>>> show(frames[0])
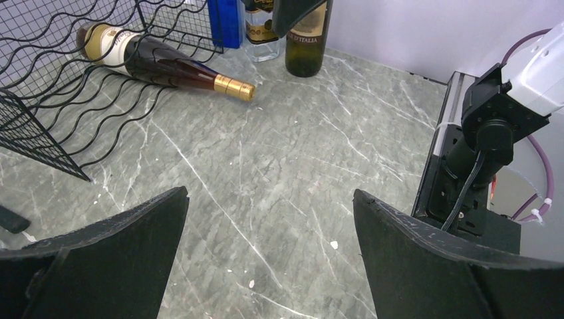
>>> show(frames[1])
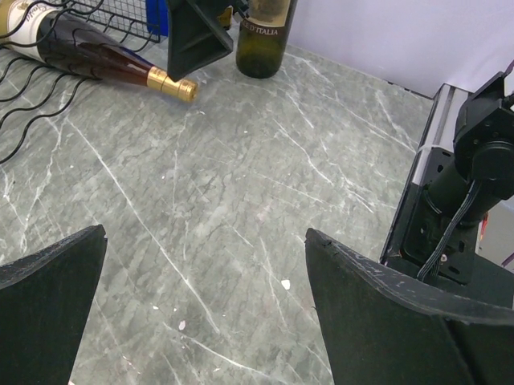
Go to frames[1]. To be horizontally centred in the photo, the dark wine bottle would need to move right.
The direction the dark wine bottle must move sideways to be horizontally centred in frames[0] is right.
